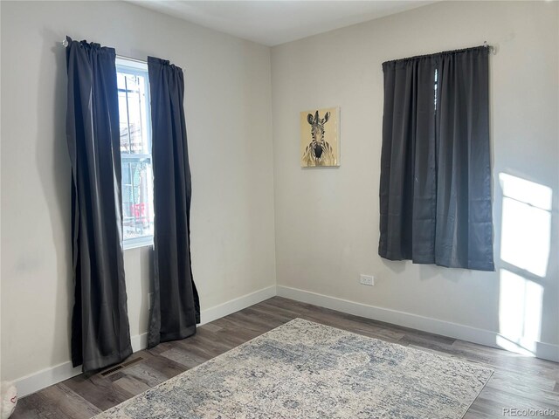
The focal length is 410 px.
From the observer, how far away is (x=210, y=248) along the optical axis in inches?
151

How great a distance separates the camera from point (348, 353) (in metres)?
3.05

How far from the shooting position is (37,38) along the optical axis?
260cm

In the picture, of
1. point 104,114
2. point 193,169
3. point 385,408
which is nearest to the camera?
point 385,408

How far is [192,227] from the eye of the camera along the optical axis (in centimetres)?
366

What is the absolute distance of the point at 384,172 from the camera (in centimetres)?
358

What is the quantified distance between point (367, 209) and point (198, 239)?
1.56 m

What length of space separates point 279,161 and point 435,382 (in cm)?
261

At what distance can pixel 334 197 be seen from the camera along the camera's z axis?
3.99 m

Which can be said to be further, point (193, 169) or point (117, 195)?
point (193, 169)

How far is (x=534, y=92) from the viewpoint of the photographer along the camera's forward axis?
286 cm

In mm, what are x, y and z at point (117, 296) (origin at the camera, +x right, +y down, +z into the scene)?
(-1171, 628, 2971)

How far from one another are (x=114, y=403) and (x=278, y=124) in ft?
9.76

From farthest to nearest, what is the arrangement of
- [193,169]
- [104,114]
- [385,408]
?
[193,169] → [104,114] → [385,408]

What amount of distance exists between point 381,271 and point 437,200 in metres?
0.86

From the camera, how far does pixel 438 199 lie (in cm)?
325

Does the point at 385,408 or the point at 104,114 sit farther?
the point at 104,114

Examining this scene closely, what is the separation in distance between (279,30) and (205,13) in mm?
751

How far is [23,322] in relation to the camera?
2592mm

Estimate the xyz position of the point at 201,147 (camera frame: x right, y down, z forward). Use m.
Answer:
(-0.70, -0.55, 3.69)

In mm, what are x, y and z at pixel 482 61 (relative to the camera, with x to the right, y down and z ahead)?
(1493, -1088, 3021)

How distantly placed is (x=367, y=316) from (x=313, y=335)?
69 centimetres

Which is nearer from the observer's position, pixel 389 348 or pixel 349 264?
pixel 389 348
